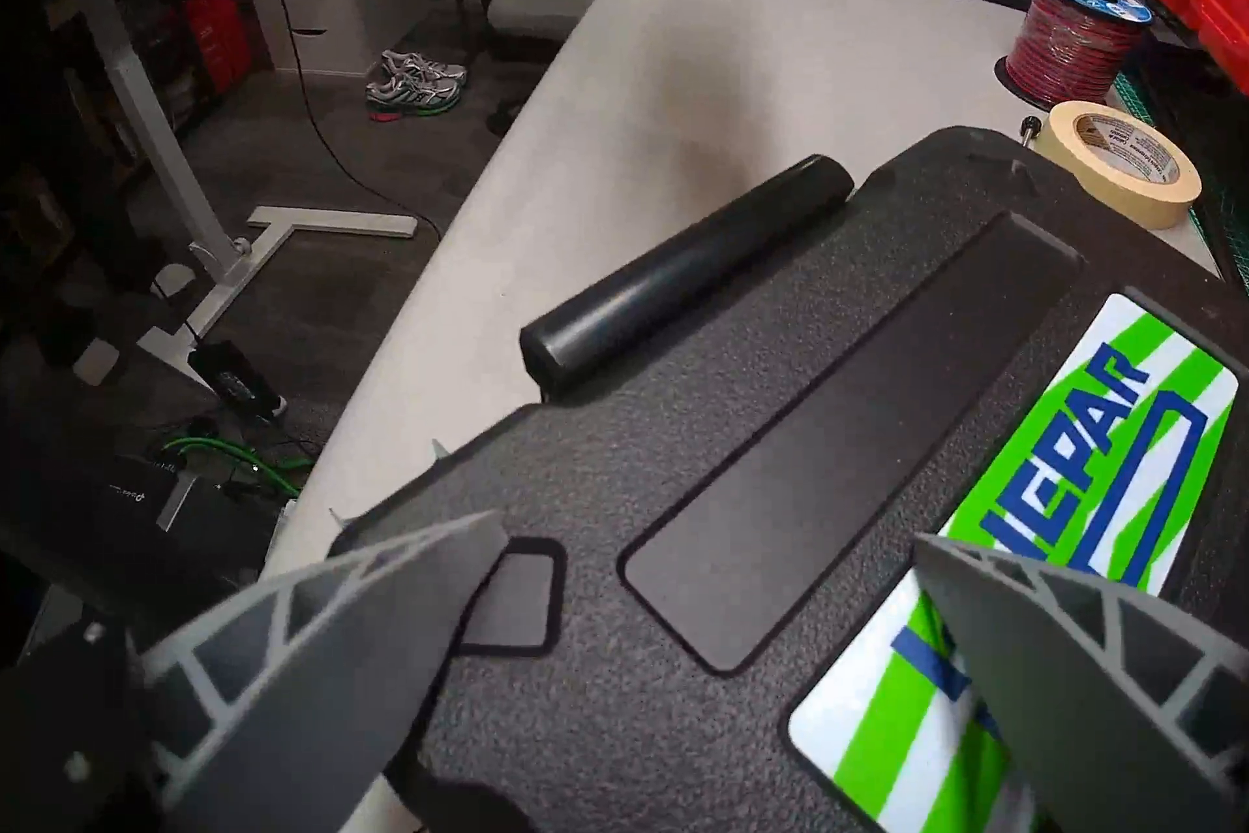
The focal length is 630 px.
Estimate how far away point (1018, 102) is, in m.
0.468
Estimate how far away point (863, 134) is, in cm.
41.2
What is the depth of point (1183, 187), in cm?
38.0
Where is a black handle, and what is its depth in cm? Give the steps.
Position in the image: (625, 307)
Endpoints: (667, 240), (702, 295)
Apparent size = √((702 − 667)² + (295 − 240)²) = 65 px
Actual size ≈ 1.6 cm
Distance = focal length × actual size / apparent size = 630 × 1.6 / 65 = 15.5 cm
